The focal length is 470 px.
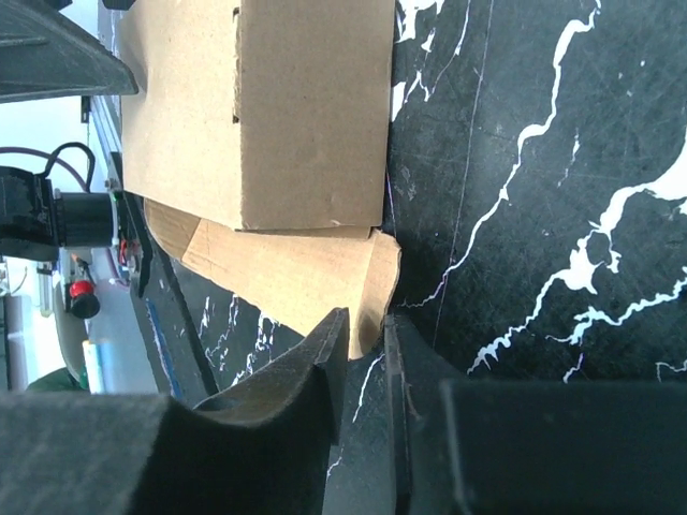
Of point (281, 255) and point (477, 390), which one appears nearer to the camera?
point (477, 390)

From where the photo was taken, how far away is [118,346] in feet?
2.276

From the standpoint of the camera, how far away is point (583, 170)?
0.334 feet

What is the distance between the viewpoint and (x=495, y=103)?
0.121 metres

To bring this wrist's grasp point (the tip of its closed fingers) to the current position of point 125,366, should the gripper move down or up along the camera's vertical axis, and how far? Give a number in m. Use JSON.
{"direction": "down", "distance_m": 0.130}

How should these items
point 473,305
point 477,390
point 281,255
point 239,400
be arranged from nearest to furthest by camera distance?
point 477,390
point 239,400
point 473,305
point 281,255

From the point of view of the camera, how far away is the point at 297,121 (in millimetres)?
140

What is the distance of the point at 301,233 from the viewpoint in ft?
0.510

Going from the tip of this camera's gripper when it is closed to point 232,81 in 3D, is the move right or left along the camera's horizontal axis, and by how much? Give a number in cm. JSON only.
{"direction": "left", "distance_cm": 3.8}

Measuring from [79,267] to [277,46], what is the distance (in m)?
0.905

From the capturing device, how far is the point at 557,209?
0.108m

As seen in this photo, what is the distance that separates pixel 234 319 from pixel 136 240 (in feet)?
0.866

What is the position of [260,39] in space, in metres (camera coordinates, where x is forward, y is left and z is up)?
(0.131, 0.023, 0.060)

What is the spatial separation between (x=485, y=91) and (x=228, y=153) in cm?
7.6

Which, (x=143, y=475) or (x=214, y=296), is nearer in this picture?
(x=143, y=475)

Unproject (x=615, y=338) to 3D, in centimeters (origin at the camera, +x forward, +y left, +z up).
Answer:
(9.8, -6.1, -1.8)

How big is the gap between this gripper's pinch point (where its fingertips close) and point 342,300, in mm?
30

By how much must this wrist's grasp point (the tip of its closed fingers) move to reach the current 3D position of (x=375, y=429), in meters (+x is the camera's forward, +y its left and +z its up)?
(0.030, -0.006, -0.048)

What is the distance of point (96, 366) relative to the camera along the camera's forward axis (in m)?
0.895

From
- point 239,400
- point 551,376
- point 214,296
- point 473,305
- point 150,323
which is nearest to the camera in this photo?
point 239,400

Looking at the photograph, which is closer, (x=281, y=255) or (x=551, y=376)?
(x=551, y=376)

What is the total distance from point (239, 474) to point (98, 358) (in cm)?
95.8

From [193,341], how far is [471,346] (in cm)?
30.3

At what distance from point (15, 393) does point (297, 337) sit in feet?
0.630

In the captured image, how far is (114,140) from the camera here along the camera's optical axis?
1.993 feet

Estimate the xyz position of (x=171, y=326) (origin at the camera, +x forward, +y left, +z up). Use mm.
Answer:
(440, 156, -63)

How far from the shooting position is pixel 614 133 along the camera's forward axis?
0.095 metres
